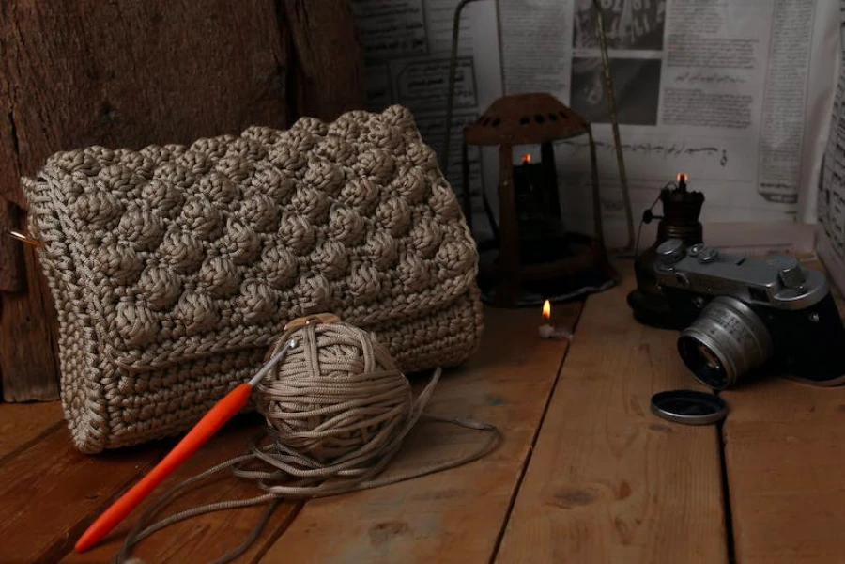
[INFO] the oil lamp at 666,229 observed depth (inches): 39.6
[INFO] distant one of the crochet bag at 244,264, the rusty metal lantern at 541,133: rusty metal lantern
[INFO] the lens cap camera depth (inches): 34.2
[INFO] less depth (point 656,37 vs the beige yarn ball at 334,398): beige yarn ball at 334,398
[INFO] the camera lens camera range (inches): 34.4
[INFO] point 115,218 z-depth (inches): 32.2
[INFO] sensor-to-point 96,216 distance (inches): 31.9
[INFO] point 23,14 observed depth (inches): 34.5
